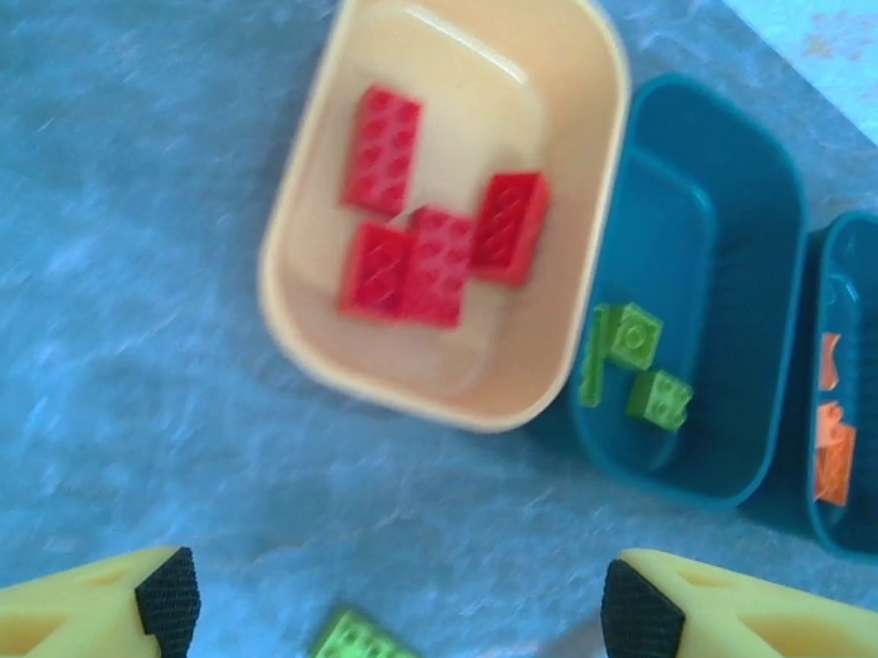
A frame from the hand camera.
Measured sideways from the fingers, the position of the red lego near [388, 115] is 0.7 centimeters left.
Measured sideways from the fingers, the position of the light orange tub near [521, 81] is 7.4 centimeters right.
To bring the jaws onto the light orange tub near [521, 81] vertically in the wrist view, the gripper should travel 7.0 centimeters up.
Measured along the approach axis, the fingertips are short of the red lego near [388, 115] by 26.7 centimeters.
For the fingertips to be even with the light orange tub near [521, 81], the arm must advance 33.7 centimeters.
